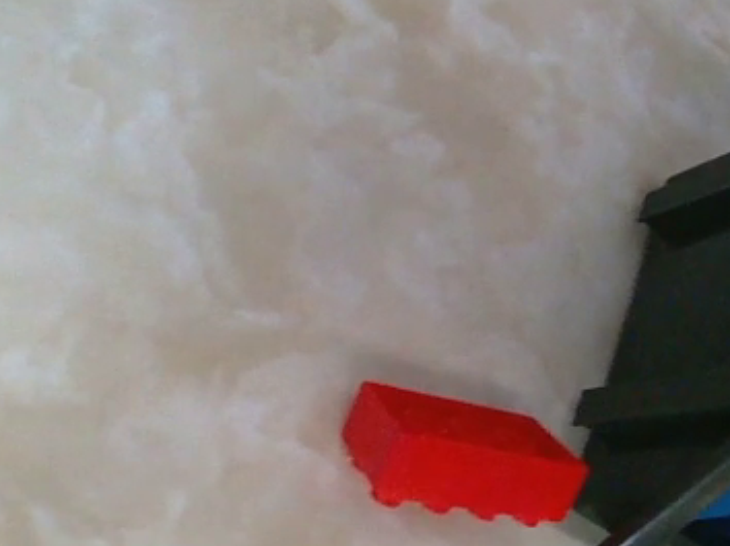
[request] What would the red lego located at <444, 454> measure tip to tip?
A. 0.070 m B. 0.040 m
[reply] A.
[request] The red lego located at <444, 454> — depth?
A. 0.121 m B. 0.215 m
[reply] B.
